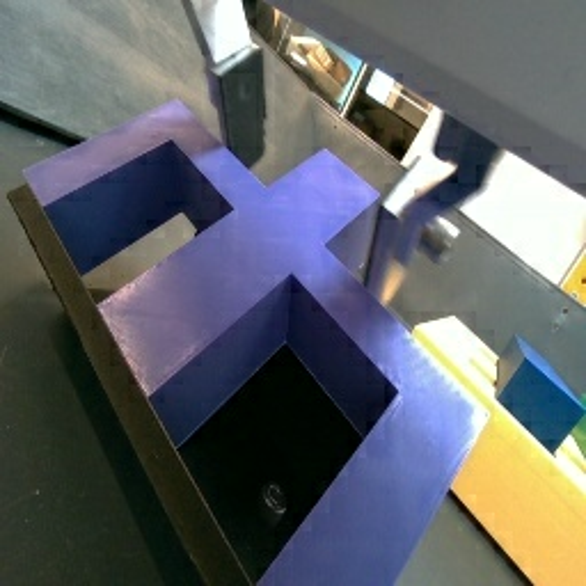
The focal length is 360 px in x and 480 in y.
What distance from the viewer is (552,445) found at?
214 millimetres

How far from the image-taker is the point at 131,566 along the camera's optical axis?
0.093m

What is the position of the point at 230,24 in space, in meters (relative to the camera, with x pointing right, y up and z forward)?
(-0.022, 0.078, 0.137)

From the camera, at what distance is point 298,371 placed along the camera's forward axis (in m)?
0.162

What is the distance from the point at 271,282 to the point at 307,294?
0.039 feet

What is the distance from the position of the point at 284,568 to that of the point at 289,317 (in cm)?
6.5

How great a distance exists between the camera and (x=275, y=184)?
0.139 meters

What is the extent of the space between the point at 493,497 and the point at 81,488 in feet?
0.735

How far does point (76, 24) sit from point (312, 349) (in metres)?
0.278

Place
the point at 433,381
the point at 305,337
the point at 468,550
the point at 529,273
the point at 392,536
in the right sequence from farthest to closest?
the point at 529,273, the point at 468,550, the point at 305,337, the point at 433,381, the point at 392,536

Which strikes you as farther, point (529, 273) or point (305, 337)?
point (529, 273)

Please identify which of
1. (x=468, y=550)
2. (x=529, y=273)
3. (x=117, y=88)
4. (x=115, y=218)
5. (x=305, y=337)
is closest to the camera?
(x=305, y=337)

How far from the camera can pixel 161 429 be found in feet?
0.252

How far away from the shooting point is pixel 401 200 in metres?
0.106

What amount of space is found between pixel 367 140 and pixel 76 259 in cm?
53.1

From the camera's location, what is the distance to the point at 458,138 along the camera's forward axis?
9.2 centimetres

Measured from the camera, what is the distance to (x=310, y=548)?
0.252 ft

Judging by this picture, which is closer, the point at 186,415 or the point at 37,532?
the point at 37,532

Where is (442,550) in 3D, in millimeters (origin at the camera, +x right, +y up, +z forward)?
(81, -100, 183)

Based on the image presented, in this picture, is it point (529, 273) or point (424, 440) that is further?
point (529, 273)

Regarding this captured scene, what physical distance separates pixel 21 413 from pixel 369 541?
0.329ft

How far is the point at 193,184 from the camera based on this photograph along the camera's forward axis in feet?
0.488

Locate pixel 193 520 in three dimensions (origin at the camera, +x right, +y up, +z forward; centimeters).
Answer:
(-1.8, -3.3, 6.8)
